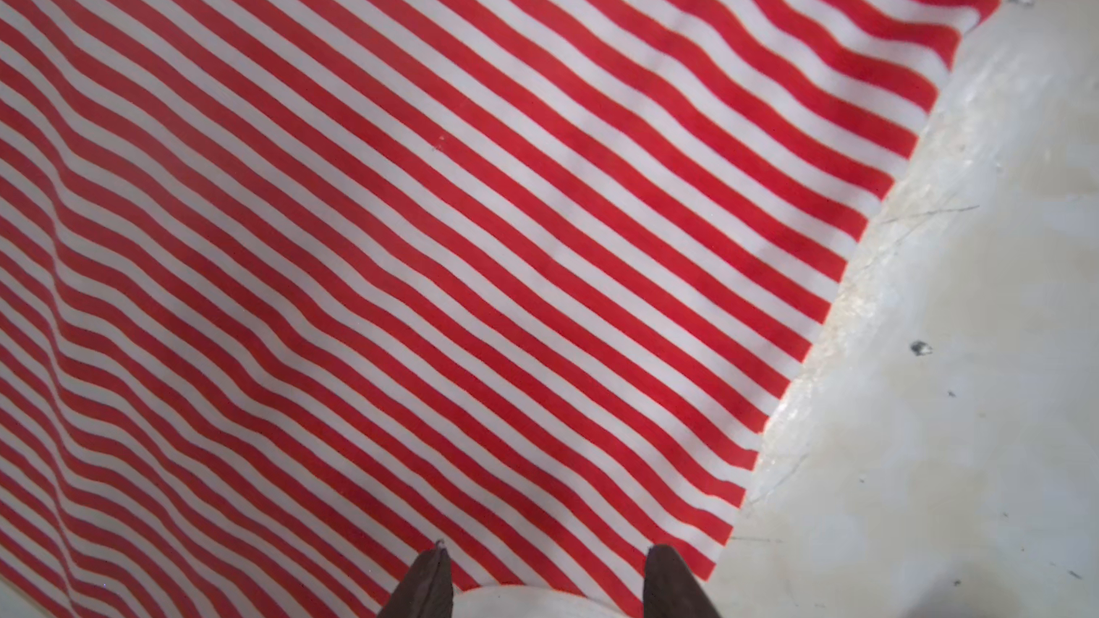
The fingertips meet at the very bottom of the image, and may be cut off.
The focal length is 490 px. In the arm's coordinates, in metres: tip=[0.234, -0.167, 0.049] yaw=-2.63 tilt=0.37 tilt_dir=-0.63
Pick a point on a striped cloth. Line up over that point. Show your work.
Striped cloth: at (353, 213)
Spot straight below the gripper: (557, 484)
Gap right in the picture ~ -0.057 m
Gap up in the picture ~ 0.071 m
Picture right, in the arm's axes = (cos(yaw), sin(yaw)) = (cos(-2.63), sin(-2.63)) = (-0.872, -0.490)
Picture up, in the arm's axes = (-sin(yaw), cos(yaw)) = (0.490, -0.872)
Move = gap right * picture right + gap up * picture up = -0.057 * (-0.872, -0.490) + 0.071 * (0.490, -0.872) = (0.084, -0.034) m
Goal = tip + move = (0.234, -0.167) + (0.084, -0.034) = (0.318, -0.201) m
Length of the move = sqrt(0.084**2 + (-0.034)**2) = 0.091 m
Lined up before moving (within 0.02 m)? 0.091 >= 0.02, so no
